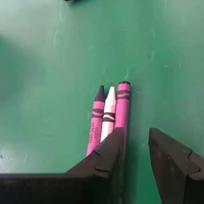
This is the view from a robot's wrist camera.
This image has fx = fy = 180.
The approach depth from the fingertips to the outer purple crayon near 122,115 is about 16 millimeters.
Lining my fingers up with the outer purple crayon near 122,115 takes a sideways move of 8 millimeters left.
